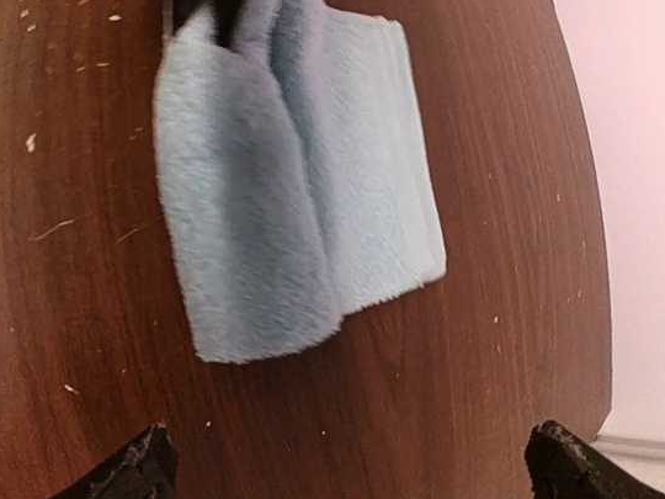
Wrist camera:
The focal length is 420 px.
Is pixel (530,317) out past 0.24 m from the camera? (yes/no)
yes
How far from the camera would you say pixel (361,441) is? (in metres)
0.205 m
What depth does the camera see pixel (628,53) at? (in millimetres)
399 mm
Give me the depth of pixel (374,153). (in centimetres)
22.1 cm
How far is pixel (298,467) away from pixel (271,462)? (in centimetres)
1.6 cm
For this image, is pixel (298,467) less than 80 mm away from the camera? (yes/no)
no
